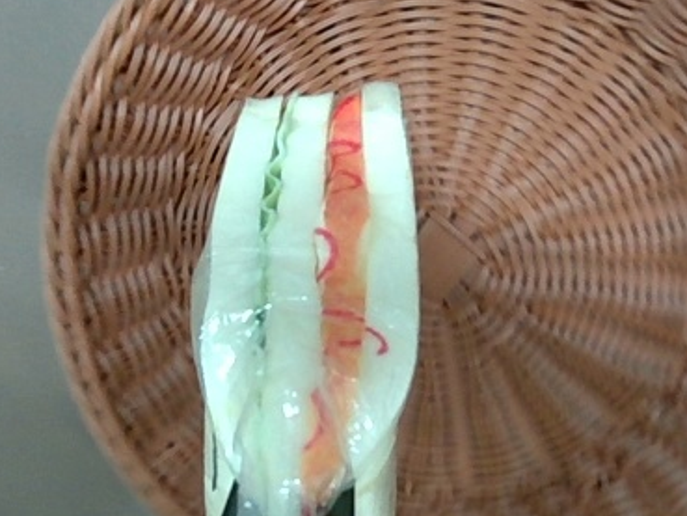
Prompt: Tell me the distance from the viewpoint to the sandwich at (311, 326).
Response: approx. 15.1 cm

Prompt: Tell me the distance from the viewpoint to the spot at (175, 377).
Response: approx. 30.5 cm

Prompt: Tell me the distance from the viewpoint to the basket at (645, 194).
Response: approx. 27.2 cm

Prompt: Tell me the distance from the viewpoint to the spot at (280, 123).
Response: approx. 18.9 cm

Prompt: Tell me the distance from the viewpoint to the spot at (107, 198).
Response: approx. 27.9 cm

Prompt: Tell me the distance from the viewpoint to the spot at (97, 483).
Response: approx. 34.9 cm

